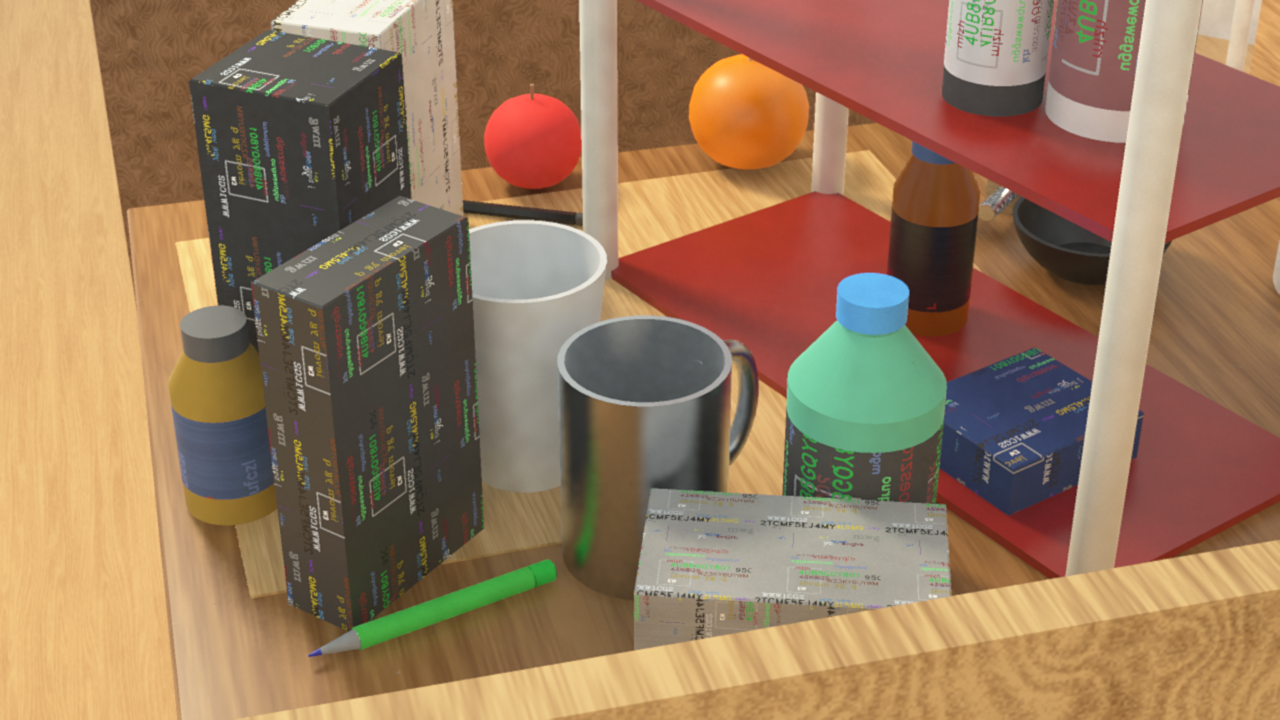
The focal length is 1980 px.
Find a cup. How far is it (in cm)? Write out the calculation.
Position in the image: (527, 340)
Edges: (536, 221), (550, 488)
Size in the image = √((550 - 536)² + (488 - 221)²) = 267 px
Actual size ≈ 12.9 cm
Distance = focal length × actual size / size in the image = 1980 × 12.9 / 267 = 95.7 cm
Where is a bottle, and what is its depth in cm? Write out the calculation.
Position in the image: (221, 420)
Edges: (206, 307), (231, 524)
Size in the image = √((231 - 206)² + (524 - 307)²) = 218 px
Actual size ≈ 10.5 cm
Distance = focal length × actual size / size in the image = 1980 × 10.5 / 218 = 95.4 cm
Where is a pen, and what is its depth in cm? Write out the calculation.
Position in the image: (442, 608)
Edges: (308, 655), (555, 568)
Size in the image = √((555 - 308)² + (655 - 568)²) = 262 px
Actual size ≈ 11.8 cm
Distance = focal length × actual size / size in the image = 1980 × 11.8 / 262 = 89.2 cm
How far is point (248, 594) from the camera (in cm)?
89.6
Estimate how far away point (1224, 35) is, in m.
3.387
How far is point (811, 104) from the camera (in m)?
1.621
